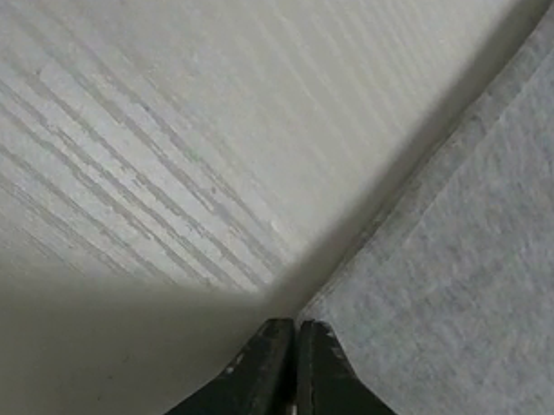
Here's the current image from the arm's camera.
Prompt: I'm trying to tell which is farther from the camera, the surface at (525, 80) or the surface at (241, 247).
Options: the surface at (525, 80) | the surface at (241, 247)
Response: the surface at (525, 80)

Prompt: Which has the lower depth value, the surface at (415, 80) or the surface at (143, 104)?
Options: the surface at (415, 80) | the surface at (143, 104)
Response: the surface at (143, 104)

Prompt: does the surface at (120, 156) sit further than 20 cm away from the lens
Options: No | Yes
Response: No

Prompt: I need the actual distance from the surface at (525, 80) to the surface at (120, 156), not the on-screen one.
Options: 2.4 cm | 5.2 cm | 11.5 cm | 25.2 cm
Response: 11.5 cm

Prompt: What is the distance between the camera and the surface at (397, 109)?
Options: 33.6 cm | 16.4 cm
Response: 16.4 cm

